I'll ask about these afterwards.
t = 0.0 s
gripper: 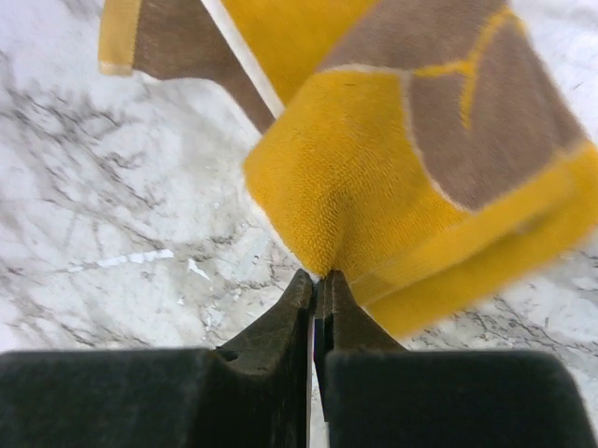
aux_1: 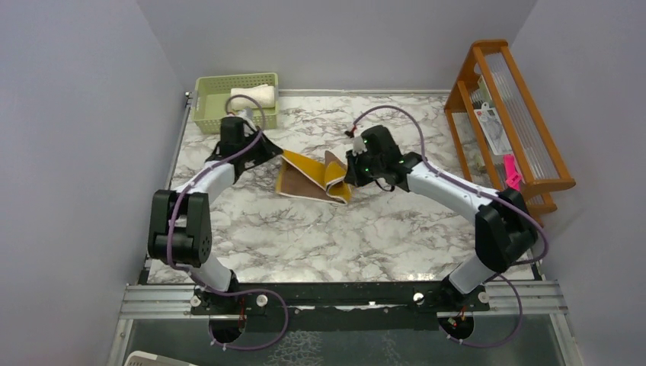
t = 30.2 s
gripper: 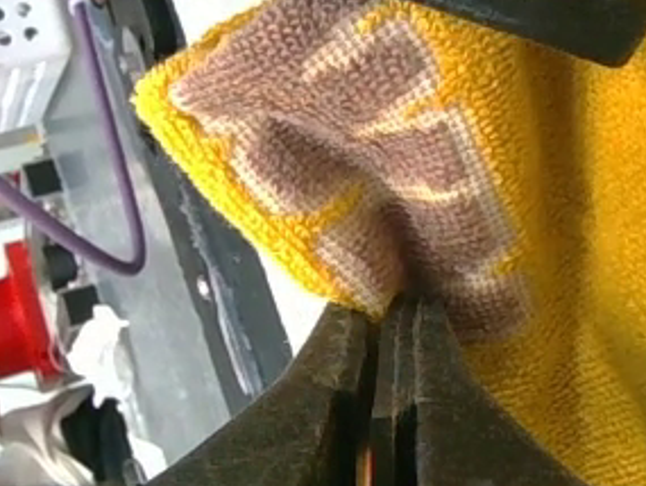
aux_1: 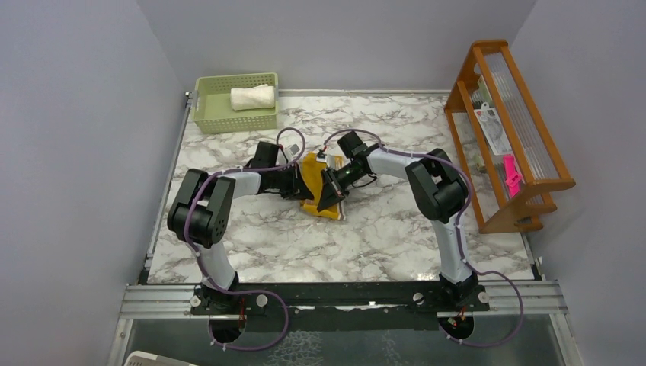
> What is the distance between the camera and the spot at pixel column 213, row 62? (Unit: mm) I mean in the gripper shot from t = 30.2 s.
around 135 millimeters
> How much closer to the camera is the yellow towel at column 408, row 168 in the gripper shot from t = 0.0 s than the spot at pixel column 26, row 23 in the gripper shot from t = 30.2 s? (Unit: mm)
448 millimeters
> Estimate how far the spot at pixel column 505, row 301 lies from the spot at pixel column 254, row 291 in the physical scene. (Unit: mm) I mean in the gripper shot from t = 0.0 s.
around 145 millimeters
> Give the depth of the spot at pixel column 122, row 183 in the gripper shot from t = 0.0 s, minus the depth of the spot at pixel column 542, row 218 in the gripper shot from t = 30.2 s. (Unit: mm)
139 millimeters
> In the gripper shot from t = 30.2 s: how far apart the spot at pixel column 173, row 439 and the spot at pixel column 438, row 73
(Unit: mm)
around 565 millimeters
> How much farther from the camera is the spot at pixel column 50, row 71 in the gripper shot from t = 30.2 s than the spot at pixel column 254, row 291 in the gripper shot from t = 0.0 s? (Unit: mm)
398 millimeters
